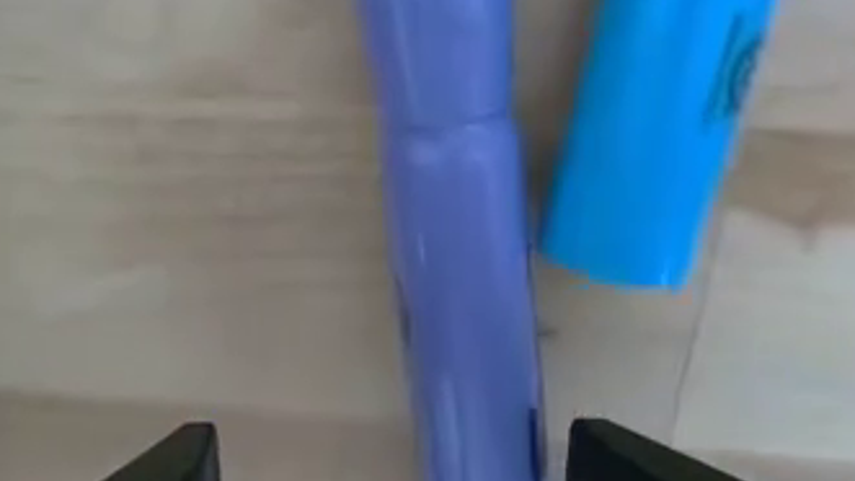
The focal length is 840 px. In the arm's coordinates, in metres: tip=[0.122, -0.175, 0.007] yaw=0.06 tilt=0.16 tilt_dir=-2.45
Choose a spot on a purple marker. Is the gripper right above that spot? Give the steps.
Purple marker: at (458, 399)
Where the gripper would land: (388, 400)
Error right in the picture ≈ 0.009 m
Error up in the picture ≈ 0.011 m
Picture right, in the arm's axes = (cos(yaw), sin(yaw)) = (cos(0.06), sin(0.06)) = (0.998, 0.060)
Picture up, in the arm's axes = (-sin(yaw), cos(yaw)) = (-0.060, 0.998)
Move = error right × picture right + error up × picture up = 0.009 × (0.998, 0.060) + 0.011 × (-0.060, 0.998) = (0.008, 0.012) m
Target = tip + move = (0.122, -0.175) + (0.008, 0.012) = (0.130, -0.163) m
Distance to move = √(0.008² + 0.012²) = 0.014 m
Lined up (within 0.02 m)? 0.014 < 0.02, so yes
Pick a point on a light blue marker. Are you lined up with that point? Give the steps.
Light blue marker: at (683, 63)
Where the gripper would land: (388, 400)
Error right in the picture ≈ 0.030 m
Error up in the picture ≈ 0.049 m
Picture right, in the arm's axes = (cos(yaw), sin(yaw)) = (cos(0.06), sin(0.06)) = (0.998, 0.060)
Picture up, in the arm's axes = (-sin(yaw), cos(yaw)) = (-0.060, 0.998)
Move = error right × picture right + error up × picture up = 0.030 × (0.998, 0.060) + 0.049 × (-0.060, 0.998) = (0.027, 0.051) m
Target = tip + move = (0.122, -0.175) + (0.027, 0.051) = (0.149, -0.124) m
Distance to move = √(0.027² + 0.051²) = 0.058 m
Lined up (within 0.02 m)? 0.058 ≥ 0.02, so no
